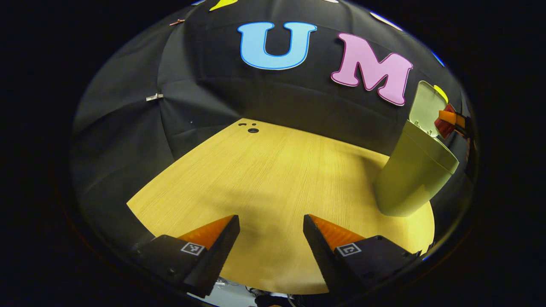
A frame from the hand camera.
**Question:** Now determine: the spot at x=279, y=195 or the spot at x=297, y=109, which is farther from the camera?
**Answer:** The spot at x=297, y=109 is the farther one.

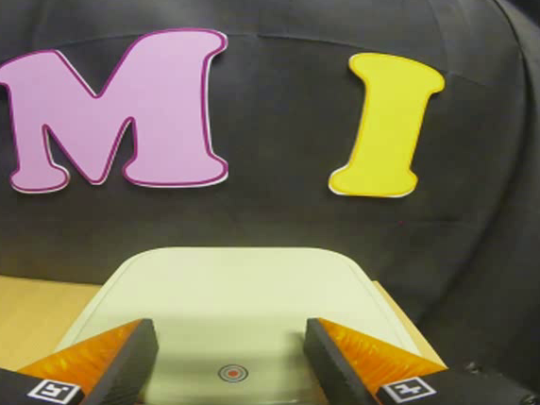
**Question:** Now determine: the spot at x=25, y=168 or the bin seen at x=228, y=316, which is farther from the camera?
**Answer:** The spot at x=25, y=168 is the farther one.

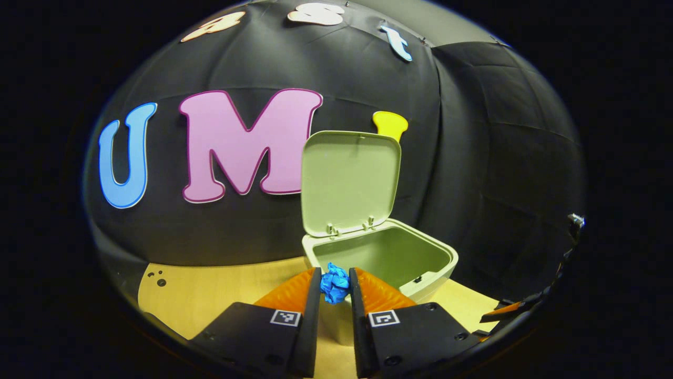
**Question:** Now determine: the blue crumpled paper seen at x=335, y=281 or the spot at x=345, y=264, which is farther from the camera?
**Answer:** The spot at x=345, y=264 is the farther one.

